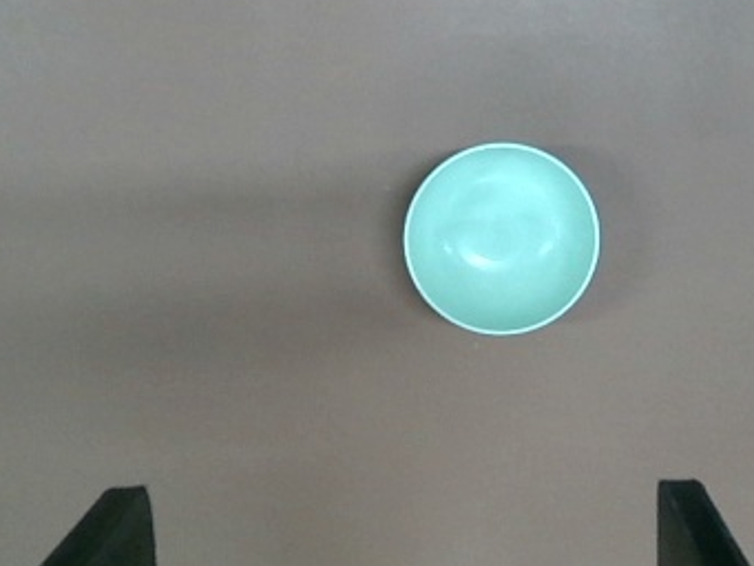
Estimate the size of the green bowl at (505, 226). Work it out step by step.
Real size ≈ 13.7 cm
Edge pixels: (405, 239), (598, 239)
Size in the image = 598 - 405 = 193 px
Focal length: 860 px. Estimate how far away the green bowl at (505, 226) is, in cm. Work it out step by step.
Depth = focal length * real size / size in the image = 860 * 13.7 / 193 = 61.0 cm
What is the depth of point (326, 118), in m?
0.630
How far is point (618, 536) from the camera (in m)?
0.676
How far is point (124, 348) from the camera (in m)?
0.655
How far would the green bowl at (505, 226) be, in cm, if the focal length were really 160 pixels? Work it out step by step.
Depth = focal length * real size / size in the image = 160 * 13.7 / 193 = 11.4 cm
